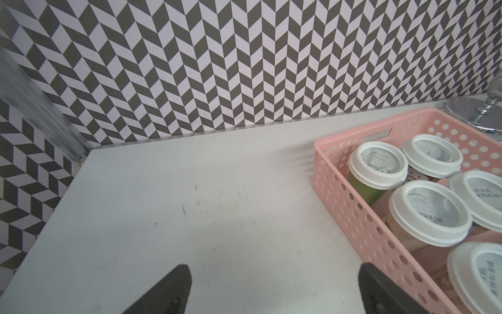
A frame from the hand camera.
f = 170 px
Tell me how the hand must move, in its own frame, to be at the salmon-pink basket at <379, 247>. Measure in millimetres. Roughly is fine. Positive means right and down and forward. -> (120, 66, 67)
